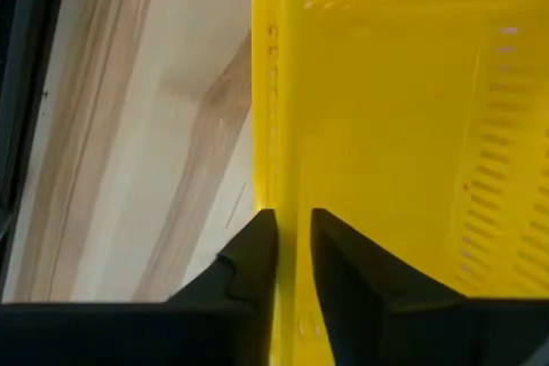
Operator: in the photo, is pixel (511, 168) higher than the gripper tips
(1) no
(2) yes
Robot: 2
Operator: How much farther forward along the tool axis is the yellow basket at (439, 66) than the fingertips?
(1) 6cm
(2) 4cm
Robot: 1
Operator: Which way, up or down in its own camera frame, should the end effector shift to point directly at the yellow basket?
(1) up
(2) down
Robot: 1
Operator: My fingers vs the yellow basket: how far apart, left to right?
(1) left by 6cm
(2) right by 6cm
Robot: 2
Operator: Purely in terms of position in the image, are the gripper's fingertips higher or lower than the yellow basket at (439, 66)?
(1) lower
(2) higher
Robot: 1
